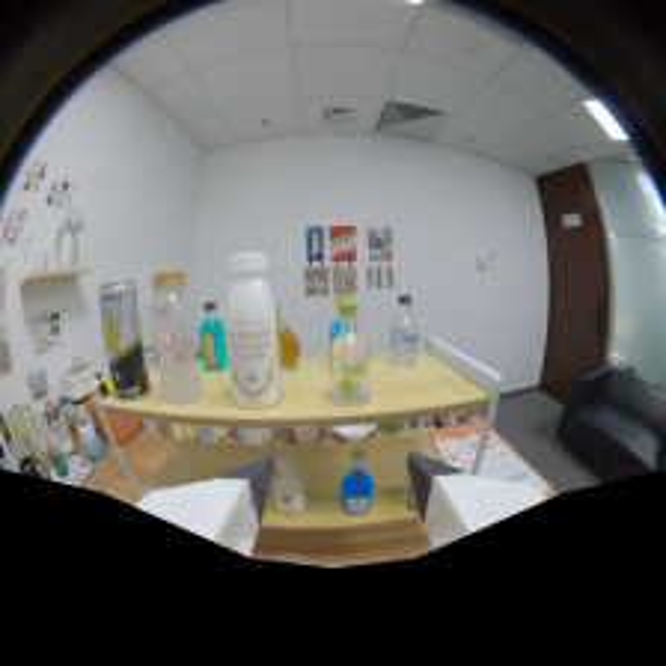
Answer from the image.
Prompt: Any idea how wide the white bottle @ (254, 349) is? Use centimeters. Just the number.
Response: 4.5

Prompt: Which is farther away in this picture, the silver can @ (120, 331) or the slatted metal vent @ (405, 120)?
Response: slatted metal vent

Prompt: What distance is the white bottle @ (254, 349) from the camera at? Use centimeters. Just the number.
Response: 23.0

